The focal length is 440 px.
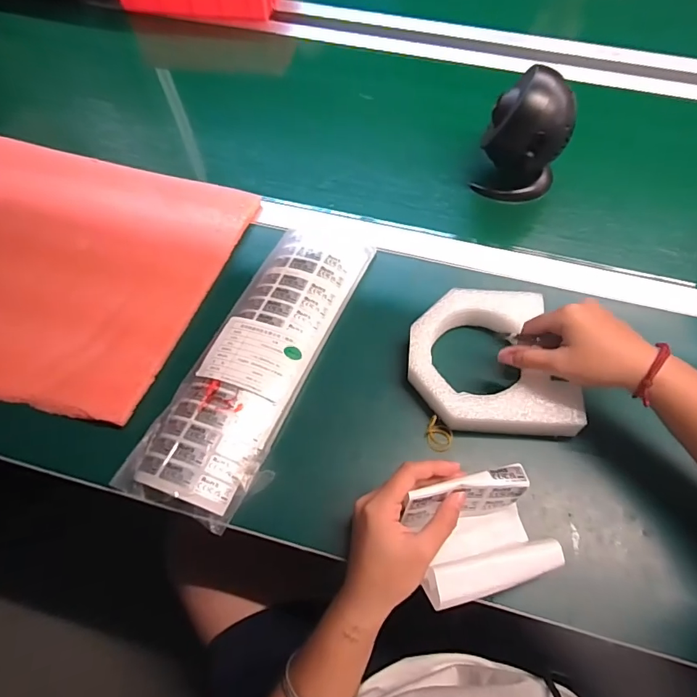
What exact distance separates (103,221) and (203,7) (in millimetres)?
526

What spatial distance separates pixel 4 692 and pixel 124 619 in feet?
0.900

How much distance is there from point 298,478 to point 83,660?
1.293 m

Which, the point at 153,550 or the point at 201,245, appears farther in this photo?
the point at 153,550

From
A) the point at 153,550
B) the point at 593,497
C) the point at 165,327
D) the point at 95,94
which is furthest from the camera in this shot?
the point at 153,550

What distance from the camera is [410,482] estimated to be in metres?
0.335

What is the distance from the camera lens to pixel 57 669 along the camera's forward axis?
123.6cm

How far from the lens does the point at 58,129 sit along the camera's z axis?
1.231m

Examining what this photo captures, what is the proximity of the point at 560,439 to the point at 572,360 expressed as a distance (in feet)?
0.319

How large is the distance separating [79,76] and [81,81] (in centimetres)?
1.1

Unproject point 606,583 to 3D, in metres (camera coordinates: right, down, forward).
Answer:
(0.219, 0.199, 0.348)

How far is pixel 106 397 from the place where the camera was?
464 mm

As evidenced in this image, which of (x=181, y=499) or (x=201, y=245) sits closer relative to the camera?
(x=181, y=499)

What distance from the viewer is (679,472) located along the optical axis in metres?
0.386

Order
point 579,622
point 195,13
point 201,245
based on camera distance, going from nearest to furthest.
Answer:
point 579,622
point 201,245
point 195,13

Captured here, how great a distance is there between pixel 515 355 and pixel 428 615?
0.381 metres

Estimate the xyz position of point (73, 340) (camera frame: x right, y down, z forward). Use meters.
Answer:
(-0.286, -0.007, 0.503)

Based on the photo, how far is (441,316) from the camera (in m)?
0.453

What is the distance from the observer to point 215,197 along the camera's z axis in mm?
592

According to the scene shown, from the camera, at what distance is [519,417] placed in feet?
1.280

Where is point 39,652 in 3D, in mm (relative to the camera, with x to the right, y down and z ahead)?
(-802, 805, 1228)

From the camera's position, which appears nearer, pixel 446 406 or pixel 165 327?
pixel 446 406

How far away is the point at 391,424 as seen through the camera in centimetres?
44.2
